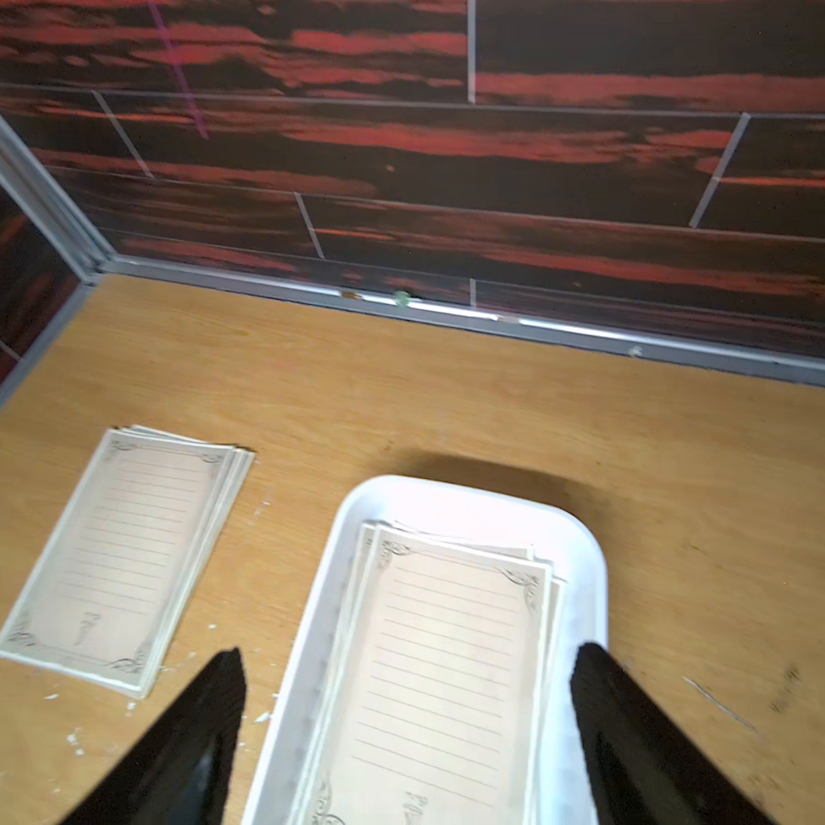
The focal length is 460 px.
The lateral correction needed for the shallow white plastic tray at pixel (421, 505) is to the right.
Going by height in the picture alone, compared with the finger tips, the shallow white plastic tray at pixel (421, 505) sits higher.
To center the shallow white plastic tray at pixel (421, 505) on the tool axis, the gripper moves 0.024 m right and 0.209 m down.
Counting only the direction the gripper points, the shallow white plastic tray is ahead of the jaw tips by 0.324 m.
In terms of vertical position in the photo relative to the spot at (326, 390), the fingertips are further down.
